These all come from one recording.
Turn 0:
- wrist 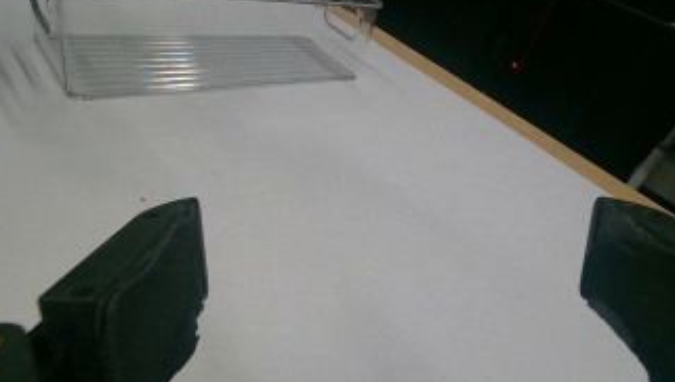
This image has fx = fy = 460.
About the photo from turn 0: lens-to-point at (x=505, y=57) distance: 74.9 inches
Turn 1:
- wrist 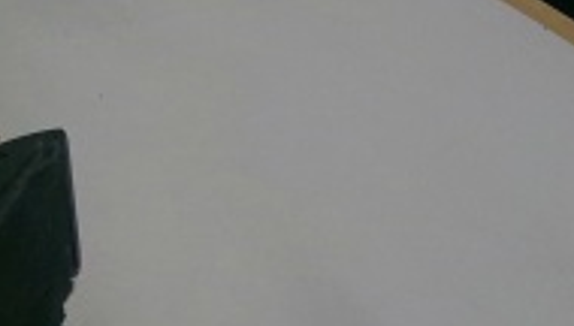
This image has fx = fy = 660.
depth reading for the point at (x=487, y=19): 16.7 inches
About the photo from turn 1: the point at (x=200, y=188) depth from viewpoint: 9.5 inches
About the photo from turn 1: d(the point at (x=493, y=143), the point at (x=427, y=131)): 1.4 inches
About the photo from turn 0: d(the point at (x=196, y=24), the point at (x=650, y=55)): 63.0 inches
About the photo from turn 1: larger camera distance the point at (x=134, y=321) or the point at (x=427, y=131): the point at (x=427, y=131)
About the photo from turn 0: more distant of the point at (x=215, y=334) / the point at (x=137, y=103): the point at (x=137, y=103)
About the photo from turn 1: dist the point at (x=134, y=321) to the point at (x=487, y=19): 12.6 inches
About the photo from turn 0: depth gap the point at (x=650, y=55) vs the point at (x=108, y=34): 44.9 inches
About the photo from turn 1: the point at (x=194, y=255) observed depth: 8.6 inches
